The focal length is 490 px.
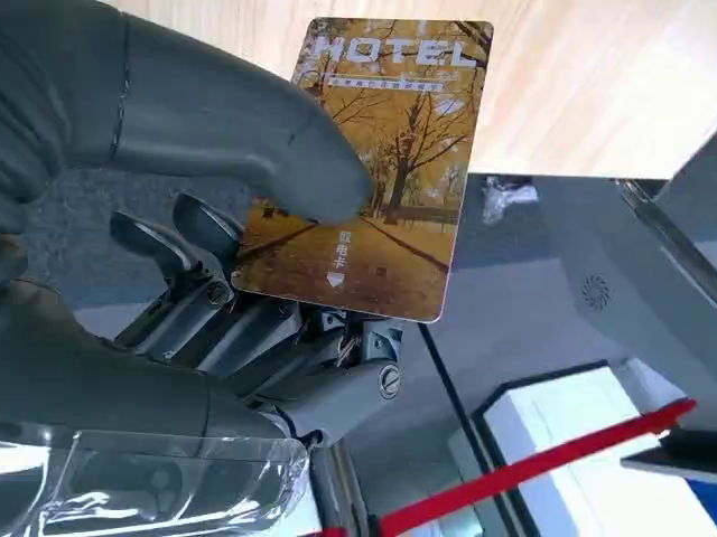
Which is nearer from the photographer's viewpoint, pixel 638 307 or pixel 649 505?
pixel 638 307

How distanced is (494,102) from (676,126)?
20.6 cm

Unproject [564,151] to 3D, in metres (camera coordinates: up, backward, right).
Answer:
(0.100, -0.411, 0.175)

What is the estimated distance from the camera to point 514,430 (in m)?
3.298

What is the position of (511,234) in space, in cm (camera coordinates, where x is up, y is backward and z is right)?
(13.9, -197.2, 62.2)

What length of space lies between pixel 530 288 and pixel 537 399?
1.259 m

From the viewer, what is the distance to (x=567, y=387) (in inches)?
134.13

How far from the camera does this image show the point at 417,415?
11.063 feet

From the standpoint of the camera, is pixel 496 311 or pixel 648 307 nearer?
pixel 648 307

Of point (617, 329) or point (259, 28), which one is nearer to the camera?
point (259, 28)

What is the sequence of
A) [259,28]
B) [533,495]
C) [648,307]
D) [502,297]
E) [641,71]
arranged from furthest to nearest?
[533,495] → [502,297] → [648,307] → [641,71] → [259,28]

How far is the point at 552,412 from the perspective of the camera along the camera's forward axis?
3262 mm

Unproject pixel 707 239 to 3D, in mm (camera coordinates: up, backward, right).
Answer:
(154, -2584, 1883)

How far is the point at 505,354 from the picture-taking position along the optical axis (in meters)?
3.005

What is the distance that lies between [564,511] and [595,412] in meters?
0.747

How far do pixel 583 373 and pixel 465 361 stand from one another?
1181 mm

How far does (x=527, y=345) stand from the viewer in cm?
300.1

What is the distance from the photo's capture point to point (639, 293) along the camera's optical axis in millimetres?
1192

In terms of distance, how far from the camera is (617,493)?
2961 mm

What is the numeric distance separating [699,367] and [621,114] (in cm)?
92.5

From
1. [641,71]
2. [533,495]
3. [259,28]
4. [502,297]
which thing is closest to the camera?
[259,28]

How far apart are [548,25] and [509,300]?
7.427 ft

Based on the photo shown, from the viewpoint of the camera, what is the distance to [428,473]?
152.67 inches
